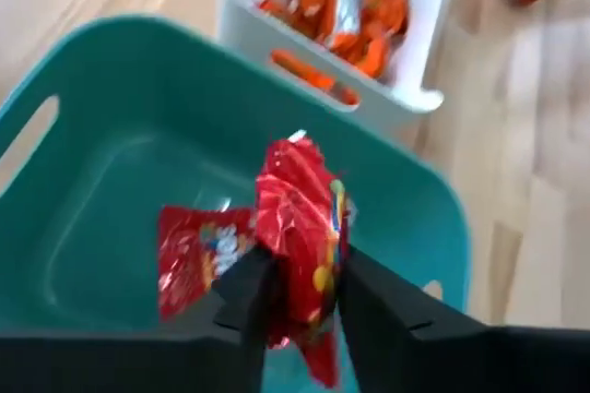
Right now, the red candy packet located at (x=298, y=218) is 2.2 cm from the gripper tips.
